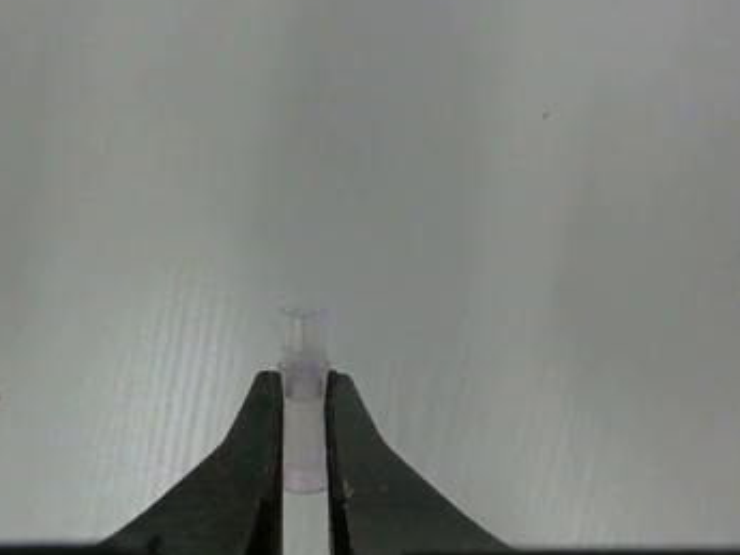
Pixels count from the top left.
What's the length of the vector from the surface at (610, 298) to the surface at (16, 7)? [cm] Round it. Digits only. 25
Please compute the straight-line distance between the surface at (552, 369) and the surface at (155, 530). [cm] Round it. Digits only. 23
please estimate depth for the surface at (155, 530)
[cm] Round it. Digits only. 8
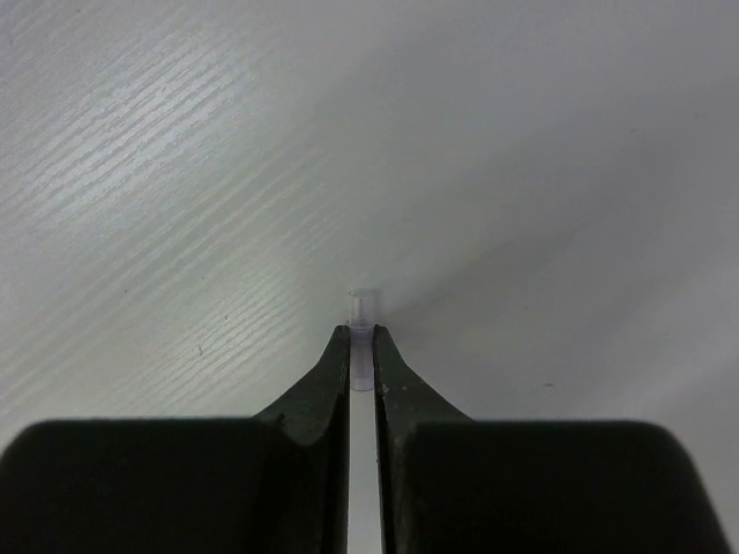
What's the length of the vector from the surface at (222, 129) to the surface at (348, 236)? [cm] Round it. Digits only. 5
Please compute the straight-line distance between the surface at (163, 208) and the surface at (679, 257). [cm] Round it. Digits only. 17
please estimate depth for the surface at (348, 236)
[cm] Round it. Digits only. 14
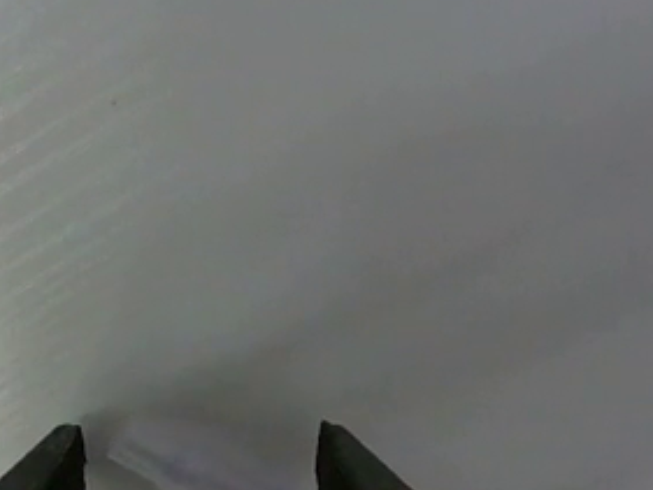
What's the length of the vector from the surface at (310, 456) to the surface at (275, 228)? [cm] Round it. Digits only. 4
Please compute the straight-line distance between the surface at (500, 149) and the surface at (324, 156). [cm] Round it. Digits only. 3
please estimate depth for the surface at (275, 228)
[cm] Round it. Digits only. 14
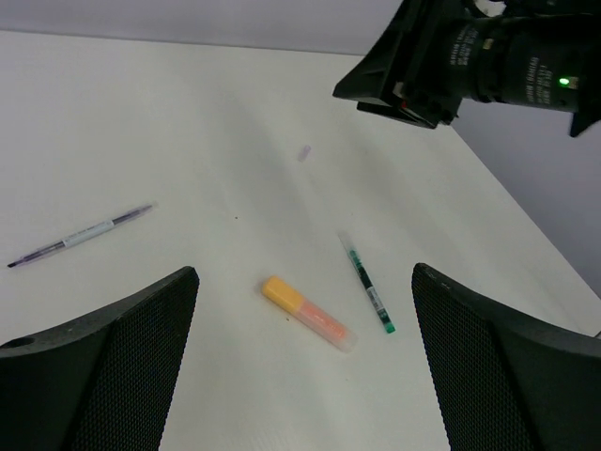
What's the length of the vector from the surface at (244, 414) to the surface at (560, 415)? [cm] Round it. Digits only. 31
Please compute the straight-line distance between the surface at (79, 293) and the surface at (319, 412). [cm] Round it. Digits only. 25
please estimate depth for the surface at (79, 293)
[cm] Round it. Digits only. 33
